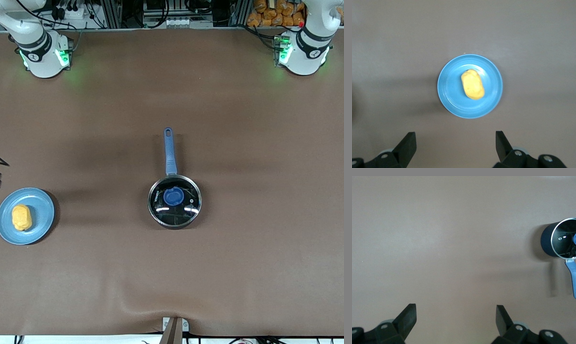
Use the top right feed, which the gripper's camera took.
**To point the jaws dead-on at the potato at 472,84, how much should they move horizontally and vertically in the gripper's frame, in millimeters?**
35 mm to the right / 35 mm up

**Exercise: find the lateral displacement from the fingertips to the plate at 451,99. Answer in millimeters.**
27 mm to the left

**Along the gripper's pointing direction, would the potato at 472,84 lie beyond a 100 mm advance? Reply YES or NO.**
YES

